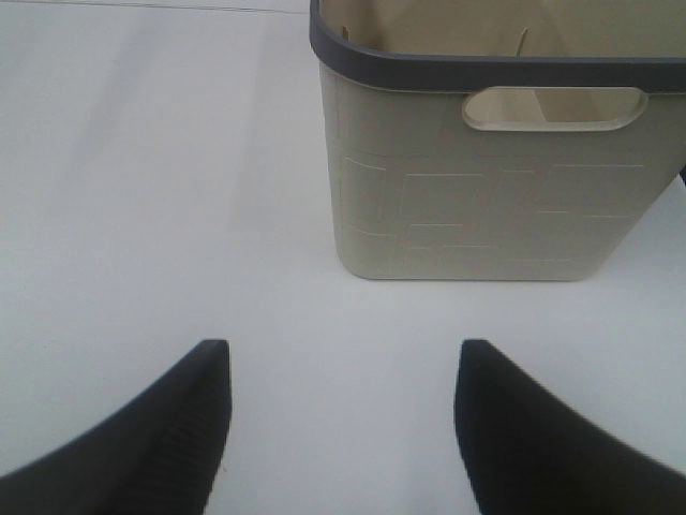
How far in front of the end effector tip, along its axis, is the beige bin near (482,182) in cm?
17.1

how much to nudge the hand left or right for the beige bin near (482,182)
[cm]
right by 7.7

